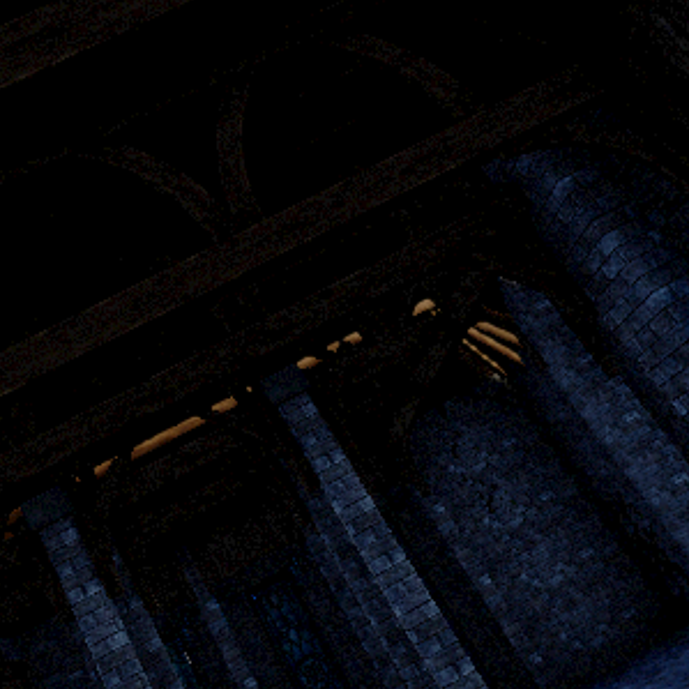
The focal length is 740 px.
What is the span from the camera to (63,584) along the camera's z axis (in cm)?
974

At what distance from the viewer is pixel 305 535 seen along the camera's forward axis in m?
18.0

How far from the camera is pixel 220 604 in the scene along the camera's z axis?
17360 mm

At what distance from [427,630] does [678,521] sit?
26.1 ft

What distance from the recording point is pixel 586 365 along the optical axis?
16.8 meters

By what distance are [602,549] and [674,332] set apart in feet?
39.1

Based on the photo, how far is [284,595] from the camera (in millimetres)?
17816

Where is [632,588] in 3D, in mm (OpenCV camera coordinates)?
(6466, 5793, 18271)

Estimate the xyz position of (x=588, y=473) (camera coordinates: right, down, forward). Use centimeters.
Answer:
(560, 320, 1876)

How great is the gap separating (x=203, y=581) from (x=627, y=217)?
12938mm

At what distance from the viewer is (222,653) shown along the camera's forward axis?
54.7 ft

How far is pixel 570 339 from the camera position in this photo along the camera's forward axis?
671 inches

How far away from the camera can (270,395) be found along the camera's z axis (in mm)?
11088

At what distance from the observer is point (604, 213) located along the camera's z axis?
8451 millimetres

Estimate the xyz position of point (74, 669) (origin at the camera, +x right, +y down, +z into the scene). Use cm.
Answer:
(-644, 776, 1623)
